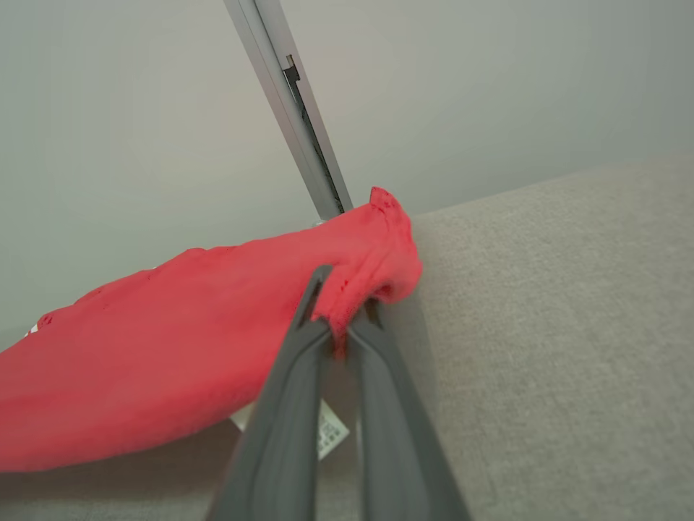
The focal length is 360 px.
How far does the spot at (69, 289) sit from the spot at (130, 121)? Use a full sentence. -> The real-world distance between the spot at (130, 121) and the spot at (69, 289) is approximately 454 millimetres.
Say the depth of the spot at (535, 456). Use a full sentence. -> From the lens, the spot at (535, 456) is about 136 millimetres away.
In this picture, how far from the camera is the spot at (69, 289)? Tell me briefly. -> The spot at (69, 289) is at a depth of 764 millimetres.
Between the spot at (672, 499) and the spot at (207, 132), which is nearer the lens? Use a full sentence. -> In this photo, of the spot at (207, 132) and the spot at (672, 499), the one closer to the camera is the spot at (672, 499).
From the spot at (672, 499), how far is the spot at (418, 191)? Use a full sentence. -> The spot at (672, 499) and the spot at (418, 191) are 518 millimetres apart.
What is the distance between the camera and the spot at (418, 191)? Use a full sentence. -> The spot at (418, 191) lies at roughly 591 millimetres from the camera.
Range to the spot at (130, 121)? Use a full sentence. -> The camera sees the spot at (130, 121) at a depth of 541 millimetres.
